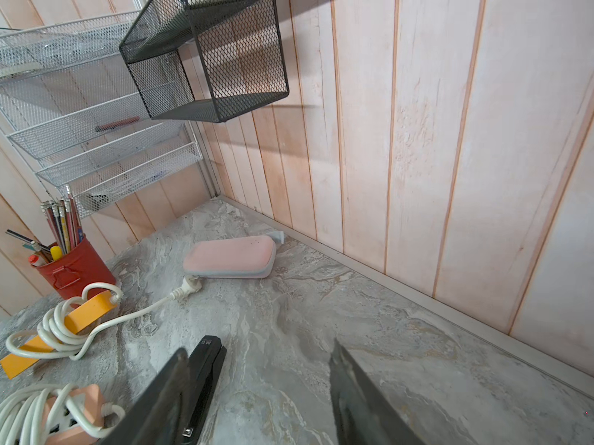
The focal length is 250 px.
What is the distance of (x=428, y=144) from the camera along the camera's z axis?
296mm

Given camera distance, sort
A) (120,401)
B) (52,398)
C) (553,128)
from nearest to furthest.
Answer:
(553,128)
(52,398)
(120,401)

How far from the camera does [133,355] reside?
0.344 meters

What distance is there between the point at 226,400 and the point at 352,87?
0.385m

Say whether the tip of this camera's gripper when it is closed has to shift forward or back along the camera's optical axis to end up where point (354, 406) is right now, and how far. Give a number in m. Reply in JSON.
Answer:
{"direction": "back", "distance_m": 0.019}

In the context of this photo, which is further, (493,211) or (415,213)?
(415,213)

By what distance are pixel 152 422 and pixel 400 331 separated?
0.314 meters

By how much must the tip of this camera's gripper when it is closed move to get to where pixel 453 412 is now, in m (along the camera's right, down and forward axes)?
(0.154, 0.113, 0.158)

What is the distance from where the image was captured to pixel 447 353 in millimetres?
294

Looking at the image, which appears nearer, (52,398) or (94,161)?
(52,398)

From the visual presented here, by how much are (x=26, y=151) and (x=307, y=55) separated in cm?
54.8

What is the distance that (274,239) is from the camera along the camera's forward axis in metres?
0.463

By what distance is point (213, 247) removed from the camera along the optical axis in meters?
0.455

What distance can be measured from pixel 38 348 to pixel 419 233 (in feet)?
1.856

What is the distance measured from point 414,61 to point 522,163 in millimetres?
132

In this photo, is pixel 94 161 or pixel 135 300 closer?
pixel 135 300

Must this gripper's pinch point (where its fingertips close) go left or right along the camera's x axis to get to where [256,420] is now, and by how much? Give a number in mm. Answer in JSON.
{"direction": "left", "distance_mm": 31}

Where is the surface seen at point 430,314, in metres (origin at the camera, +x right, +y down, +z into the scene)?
(0.158, 0.105, 0.331)

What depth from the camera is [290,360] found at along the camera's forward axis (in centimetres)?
30.9

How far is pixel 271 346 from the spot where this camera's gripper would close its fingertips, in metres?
0.254

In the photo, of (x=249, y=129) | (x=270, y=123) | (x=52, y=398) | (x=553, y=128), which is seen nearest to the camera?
(x=553, y=128)

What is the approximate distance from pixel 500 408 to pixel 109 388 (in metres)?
0.443

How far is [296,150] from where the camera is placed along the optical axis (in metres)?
0.445

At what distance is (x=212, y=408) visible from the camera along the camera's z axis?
27.6cm

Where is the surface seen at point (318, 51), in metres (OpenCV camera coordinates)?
(0.026, -0.212, 0.334)

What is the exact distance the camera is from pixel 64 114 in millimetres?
478

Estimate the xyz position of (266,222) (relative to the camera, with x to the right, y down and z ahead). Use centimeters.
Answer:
(-7.8, 0.0, 59.0)
